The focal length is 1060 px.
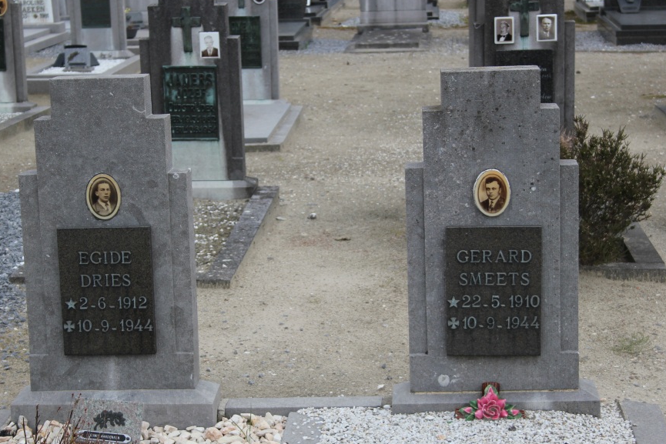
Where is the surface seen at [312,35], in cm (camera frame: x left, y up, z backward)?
(46, 417, -2372)

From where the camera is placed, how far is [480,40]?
10597 mm

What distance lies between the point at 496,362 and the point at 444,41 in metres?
17.5

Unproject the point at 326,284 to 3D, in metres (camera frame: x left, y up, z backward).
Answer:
(0.05, -0.47, -7.95)

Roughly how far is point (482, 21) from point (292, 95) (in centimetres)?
583

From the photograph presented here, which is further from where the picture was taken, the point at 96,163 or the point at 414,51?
the point at 414,51

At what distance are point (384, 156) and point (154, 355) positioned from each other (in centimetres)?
716

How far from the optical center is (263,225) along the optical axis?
927 centimetres

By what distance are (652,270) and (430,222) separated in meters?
3.05

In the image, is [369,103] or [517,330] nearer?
[517,330]

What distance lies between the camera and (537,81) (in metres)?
5.13

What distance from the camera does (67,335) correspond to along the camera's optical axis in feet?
17.8

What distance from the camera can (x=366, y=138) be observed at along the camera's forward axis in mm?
13256

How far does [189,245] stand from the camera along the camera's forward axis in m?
5.32

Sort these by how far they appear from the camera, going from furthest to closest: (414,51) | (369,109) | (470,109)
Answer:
(414,51)
(369,109)
(470,109)

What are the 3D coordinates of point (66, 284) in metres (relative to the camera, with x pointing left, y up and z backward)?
(1.34, -0.31, -5.37)

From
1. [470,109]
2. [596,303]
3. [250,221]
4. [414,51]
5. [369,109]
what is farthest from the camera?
[414,51]

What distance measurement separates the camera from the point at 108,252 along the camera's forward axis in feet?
17.5

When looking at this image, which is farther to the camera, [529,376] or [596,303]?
[596,303]

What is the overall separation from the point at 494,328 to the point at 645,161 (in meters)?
6.69

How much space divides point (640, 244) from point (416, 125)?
6.05m

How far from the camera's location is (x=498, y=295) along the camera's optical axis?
17.3 ft

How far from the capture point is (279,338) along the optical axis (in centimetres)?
691
